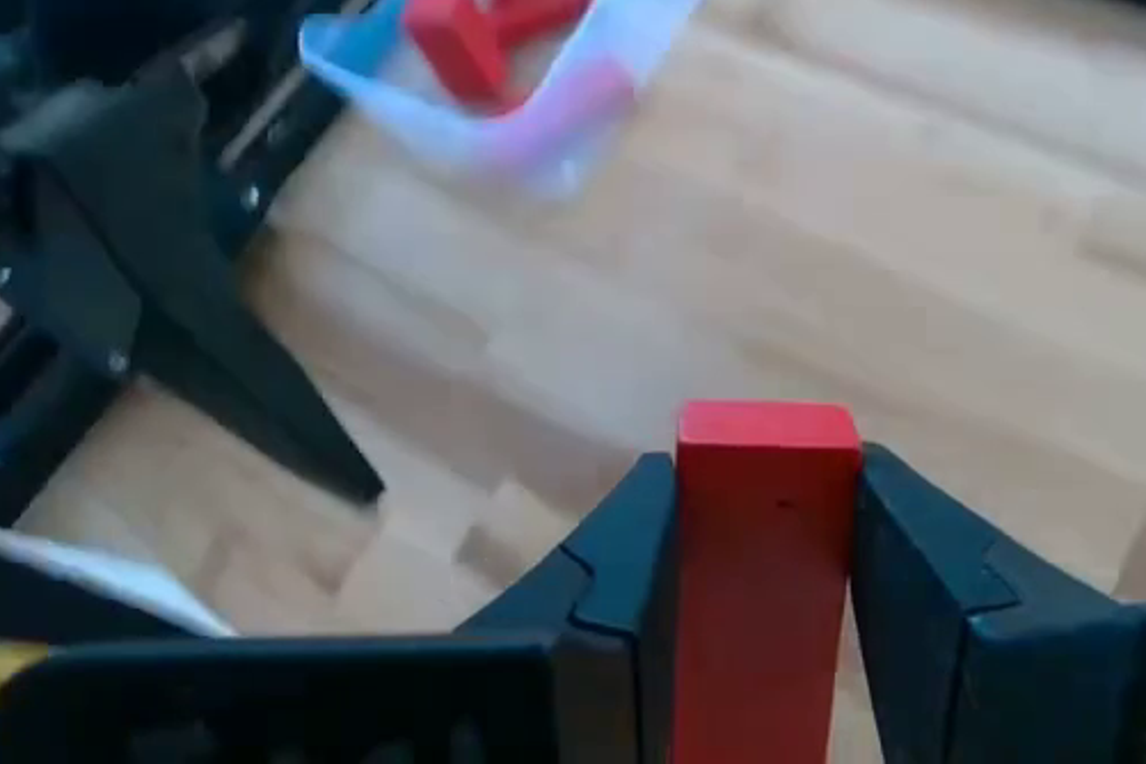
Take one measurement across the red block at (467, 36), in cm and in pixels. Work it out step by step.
Physical size ≈ 4.1 cm
Edge pixels: (428, 63), (491, 21)
Size in pixels = √((491 - 428)² + (63 - 21)²) = 76 px
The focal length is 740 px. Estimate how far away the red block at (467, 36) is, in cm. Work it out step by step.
Depth = focal length × physical size / size in pixels = 740 × 4.1 / 76 = 39.9 cm
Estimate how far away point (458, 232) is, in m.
0.404
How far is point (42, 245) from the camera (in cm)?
12.9
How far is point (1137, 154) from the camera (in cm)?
35.5
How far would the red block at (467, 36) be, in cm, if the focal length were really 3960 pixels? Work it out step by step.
Depth = focal length × physical size / size in pixels = 3960 × 4.1 / 76 = 213.6 cm
